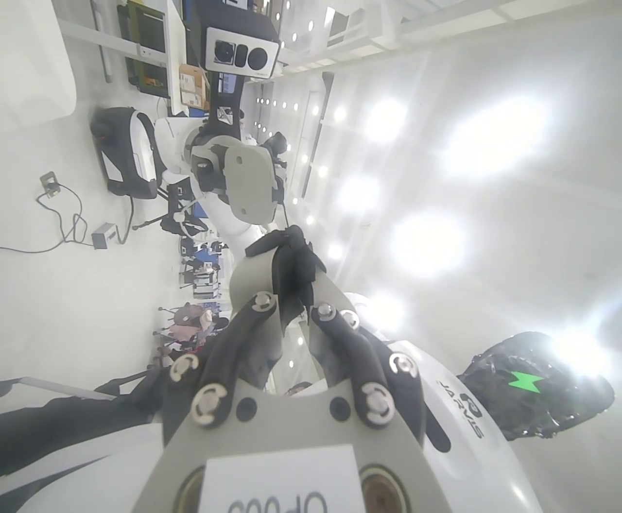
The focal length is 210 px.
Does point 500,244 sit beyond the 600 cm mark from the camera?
No
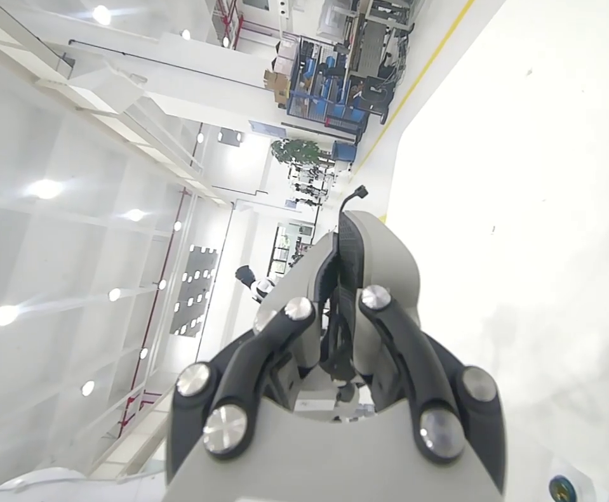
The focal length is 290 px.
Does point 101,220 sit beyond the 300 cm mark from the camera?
Yes
